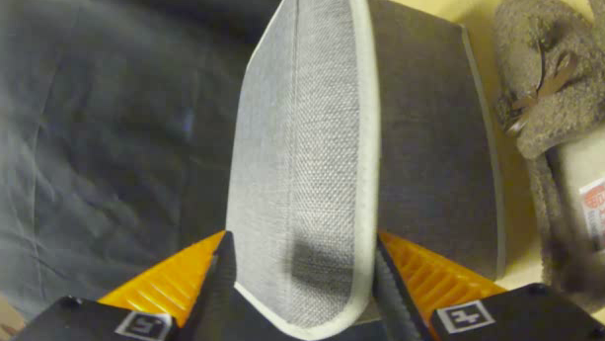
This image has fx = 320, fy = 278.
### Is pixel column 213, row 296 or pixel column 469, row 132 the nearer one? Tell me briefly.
Should be pixel column 213, row 296.

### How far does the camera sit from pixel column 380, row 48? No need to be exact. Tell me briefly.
Close to 199 mm.

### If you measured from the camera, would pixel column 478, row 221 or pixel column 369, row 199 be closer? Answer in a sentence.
Pixel column 369, row 199 is the nearer one.

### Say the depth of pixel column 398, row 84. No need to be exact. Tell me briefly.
Maybe 200 mm.

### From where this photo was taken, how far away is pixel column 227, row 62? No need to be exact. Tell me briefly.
Estimated at 726 mm.

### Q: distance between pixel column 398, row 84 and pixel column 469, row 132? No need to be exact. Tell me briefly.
79 mm

